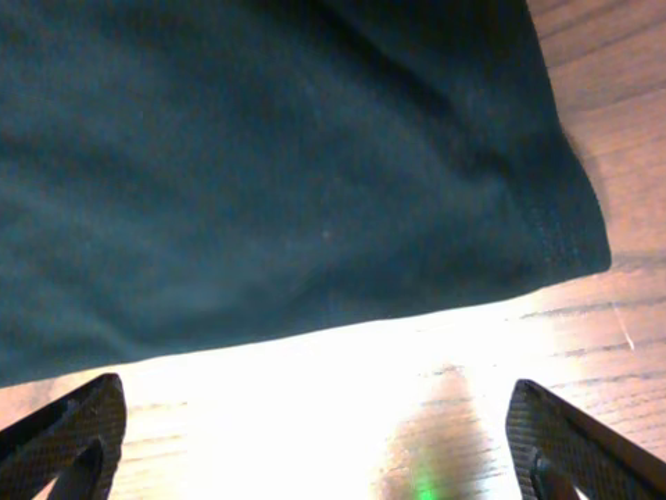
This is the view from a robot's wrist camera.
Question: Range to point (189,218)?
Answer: 16.7 centimeters

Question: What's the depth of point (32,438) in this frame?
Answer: 6.4 centimeters

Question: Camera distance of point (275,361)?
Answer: 19.3 centimeters

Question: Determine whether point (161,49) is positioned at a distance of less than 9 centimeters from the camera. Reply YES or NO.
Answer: NO

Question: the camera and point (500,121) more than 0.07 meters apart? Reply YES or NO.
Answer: YES

